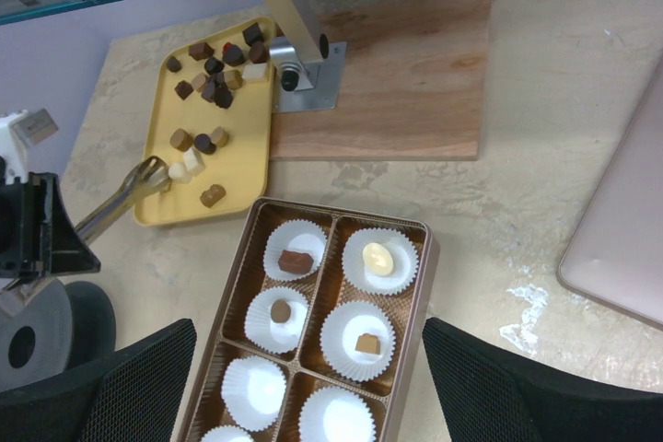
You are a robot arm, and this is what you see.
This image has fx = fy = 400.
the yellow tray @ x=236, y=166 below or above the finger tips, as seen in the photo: above
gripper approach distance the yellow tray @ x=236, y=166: 36.3 cm
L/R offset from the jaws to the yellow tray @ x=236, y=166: left by 9.8 cm
